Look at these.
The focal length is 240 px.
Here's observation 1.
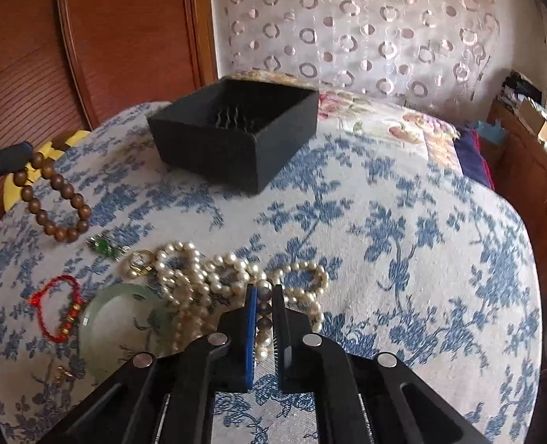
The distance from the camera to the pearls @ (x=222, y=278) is 6 inches.
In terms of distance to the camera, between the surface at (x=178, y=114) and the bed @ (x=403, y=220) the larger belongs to the surface at (x=178, y=114).
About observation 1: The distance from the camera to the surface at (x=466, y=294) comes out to 5 inches.
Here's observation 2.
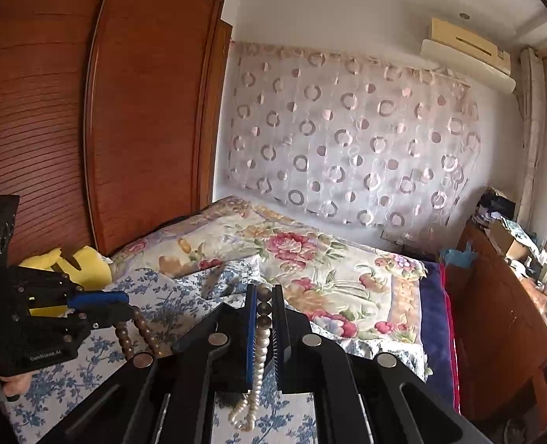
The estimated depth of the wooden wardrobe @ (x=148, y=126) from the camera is 38 inches.
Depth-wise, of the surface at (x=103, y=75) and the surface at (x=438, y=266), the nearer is the surface at (x=103, y=75).
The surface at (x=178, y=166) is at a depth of 50 inches.
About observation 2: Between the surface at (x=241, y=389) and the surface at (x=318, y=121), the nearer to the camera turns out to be the surface at (x=241, y=389).
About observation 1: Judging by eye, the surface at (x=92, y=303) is 5 inches from the camera.
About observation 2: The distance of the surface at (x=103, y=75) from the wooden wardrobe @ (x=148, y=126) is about 14 inches.
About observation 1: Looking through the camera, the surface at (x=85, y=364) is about 4 inches away.
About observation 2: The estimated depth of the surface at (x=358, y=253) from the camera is 51 inches.
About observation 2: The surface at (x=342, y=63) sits 65 inches from the camera.
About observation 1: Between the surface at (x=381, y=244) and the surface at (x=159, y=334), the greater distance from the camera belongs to the surface at (x=381, y=244).
